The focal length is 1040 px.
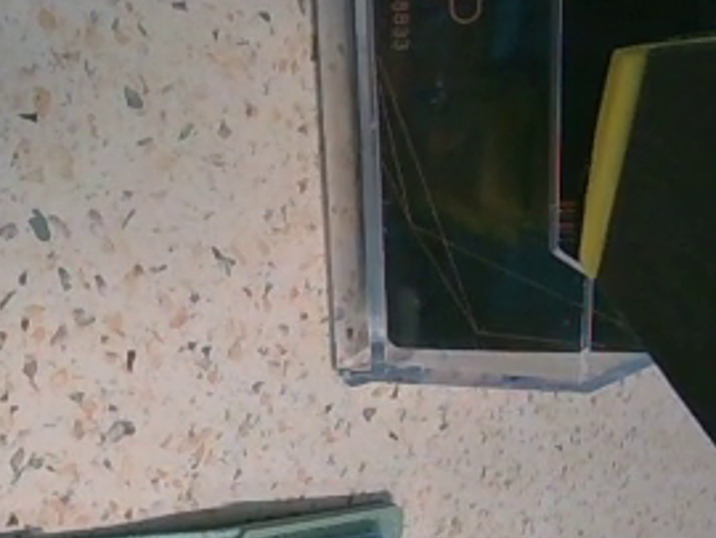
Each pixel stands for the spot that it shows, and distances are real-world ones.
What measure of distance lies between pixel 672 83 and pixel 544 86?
0.144 feet

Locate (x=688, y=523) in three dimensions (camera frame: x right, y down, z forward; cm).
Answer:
(12.3, 9.6, 40.2)

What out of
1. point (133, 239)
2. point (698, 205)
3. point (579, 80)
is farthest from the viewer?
point (579, 80)

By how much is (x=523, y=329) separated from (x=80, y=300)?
84mm

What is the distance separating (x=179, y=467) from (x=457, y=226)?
0.068m

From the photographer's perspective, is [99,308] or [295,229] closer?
[99,308]

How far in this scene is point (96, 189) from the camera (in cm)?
15.9

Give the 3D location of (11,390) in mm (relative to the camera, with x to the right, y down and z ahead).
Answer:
(-52, 18, 150)

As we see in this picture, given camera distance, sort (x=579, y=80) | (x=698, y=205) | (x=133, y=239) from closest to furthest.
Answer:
(x=698, y=205), (x=133, y=239), (x=579, y=80)

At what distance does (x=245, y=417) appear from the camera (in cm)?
19.3

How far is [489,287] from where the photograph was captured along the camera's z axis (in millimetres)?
199

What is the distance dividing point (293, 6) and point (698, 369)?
9.4 centimetres

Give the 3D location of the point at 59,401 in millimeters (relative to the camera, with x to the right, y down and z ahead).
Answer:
(-47, 21, 157)

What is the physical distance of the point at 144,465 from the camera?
173mm

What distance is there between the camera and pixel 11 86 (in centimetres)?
14.5

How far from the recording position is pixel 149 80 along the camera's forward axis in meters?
0.165

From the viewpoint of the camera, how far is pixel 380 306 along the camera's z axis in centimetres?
20.7

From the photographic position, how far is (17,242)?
0.148 m

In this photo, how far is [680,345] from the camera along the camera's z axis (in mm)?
153

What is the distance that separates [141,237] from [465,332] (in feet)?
0.222

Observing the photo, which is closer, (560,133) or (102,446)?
(102,446)

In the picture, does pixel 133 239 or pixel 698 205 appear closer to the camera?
pixel 698 205

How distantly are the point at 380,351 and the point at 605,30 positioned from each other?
0.235 ft
